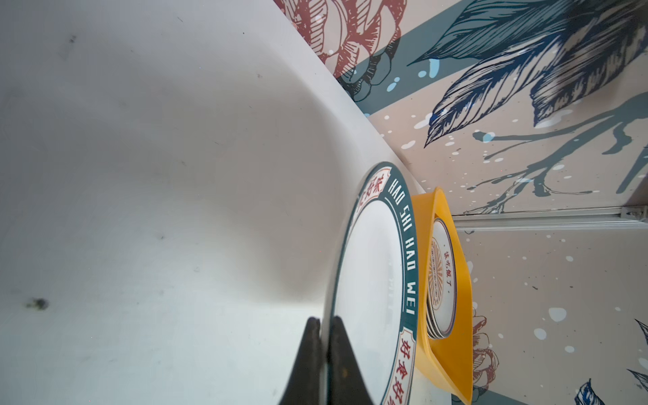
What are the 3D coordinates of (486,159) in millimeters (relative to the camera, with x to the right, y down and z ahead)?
(333, -72, 463)

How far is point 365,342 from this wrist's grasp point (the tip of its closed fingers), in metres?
0.078

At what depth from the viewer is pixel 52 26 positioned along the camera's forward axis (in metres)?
0.105

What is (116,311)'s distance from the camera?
11.4 centimetres

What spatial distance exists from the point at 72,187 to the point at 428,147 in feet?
1.565

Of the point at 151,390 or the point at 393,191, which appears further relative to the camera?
the point at 393,191

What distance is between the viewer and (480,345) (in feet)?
2.081

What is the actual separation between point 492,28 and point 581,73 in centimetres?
14.1

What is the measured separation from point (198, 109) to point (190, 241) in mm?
82

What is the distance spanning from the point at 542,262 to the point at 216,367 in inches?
31.68

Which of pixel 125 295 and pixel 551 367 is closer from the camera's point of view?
pixel 125 295

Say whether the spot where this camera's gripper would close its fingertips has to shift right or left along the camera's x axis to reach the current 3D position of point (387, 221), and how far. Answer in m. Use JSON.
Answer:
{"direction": "right", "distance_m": 0.053}

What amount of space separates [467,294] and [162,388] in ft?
2.006

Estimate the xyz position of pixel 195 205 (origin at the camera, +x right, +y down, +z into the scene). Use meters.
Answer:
(-0.082, 0.005, 0.147)

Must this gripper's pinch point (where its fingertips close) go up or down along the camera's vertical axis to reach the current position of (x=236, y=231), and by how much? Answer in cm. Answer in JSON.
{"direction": "up", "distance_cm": 2.8}

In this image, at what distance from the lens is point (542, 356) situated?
1.814 feet

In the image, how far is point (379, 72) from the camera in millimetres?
304

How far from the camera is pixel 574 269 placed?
0.566m

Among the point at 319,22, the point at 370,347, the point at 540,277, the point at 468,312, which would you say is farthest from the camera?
the point at 540,277

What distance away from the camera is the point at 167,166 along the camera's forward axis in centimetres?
13.6

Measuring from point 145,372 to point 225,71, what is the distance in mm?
185

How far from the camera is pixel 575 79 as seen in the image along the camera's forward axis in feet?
0.937

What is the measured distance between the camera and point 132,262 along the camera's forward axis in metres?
0.120

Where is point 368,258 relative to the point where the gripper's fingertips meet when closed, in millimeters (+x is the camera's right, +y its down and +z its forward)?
(33, -11, 66)

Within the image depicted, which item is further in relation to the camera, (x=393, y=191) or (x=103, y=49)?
(x=393, y=191)

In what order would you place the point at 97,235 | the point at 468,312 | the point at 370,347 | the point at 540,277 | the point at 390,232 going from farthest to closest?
the point at 540,277 > the point at 468,312 > the point at 390,232 > the point at 370,347 > the point at 97,235

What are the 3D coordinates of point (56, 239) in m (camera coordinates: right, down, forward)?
(-0.118, 0.017, 0.101)
